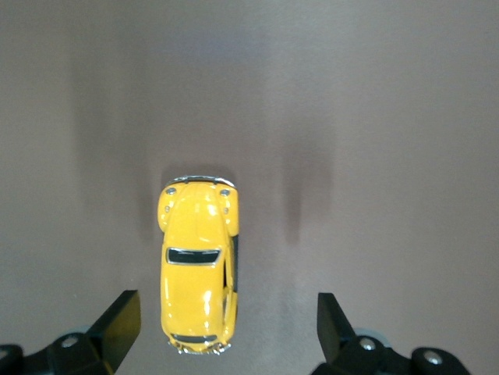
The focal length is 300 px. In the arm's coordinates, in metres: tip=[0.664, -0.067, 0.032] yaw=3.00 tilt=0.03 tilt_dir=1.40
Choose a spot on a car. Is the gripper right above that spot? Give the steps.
Car: pixel (196, 265)
Going straight down, the gripper lands at: (231, 297)
Gap right in the picture: about -0.017 m
Gap up in the picture: about 0.022 m
Picture right, in the arm's axes = (cos(yaw), sin(yaw)) = (cos(3.00), sin(3.00)) = (-0.990, 0.141)
Picture up, in the arm's axes = (-sin(yaw), cos(yaw)) = (-0.141, -0.990)
Move = gap right * picture right + gap up * picture up = -0.017 * (-0.990, 0.141) + 0.022 * (-0.141, -0.990) = (0.014, -0.024) m
New position = tip + move = (0.664, -0.067) + (0.014, -0.024) = (0.678, -0.091) m
Length of the move = sqrt(0.014^2 + (-0.024)^2) = 0.028 m
Lined up (within 0.02 m)? 0.028 >= 0.02, so no
